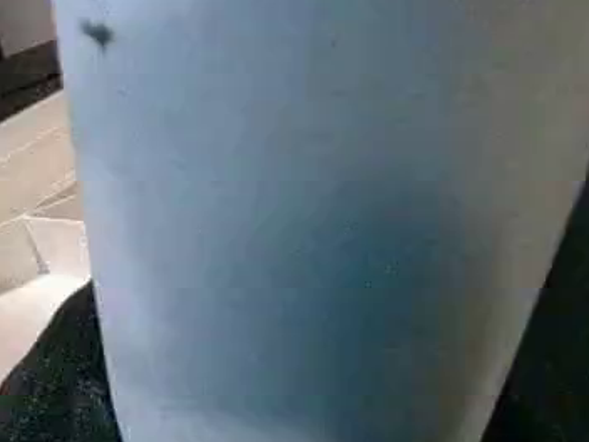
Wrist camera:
From where this photo was taken, how far away is the surface at (373, 139)?
Answer: 4.4 centimeters
Give me the direct distance from the leg @ (358, 200) to the surface at (512, 37).
Answer: 1.4 centimeters
Along the viewing direction, how far away is the leg @ (358, 200)?
Answer: 4.7 centimeters
From this vantage point, how far off is the surface at (380, 300)?
Answer: 5.2 centimeters
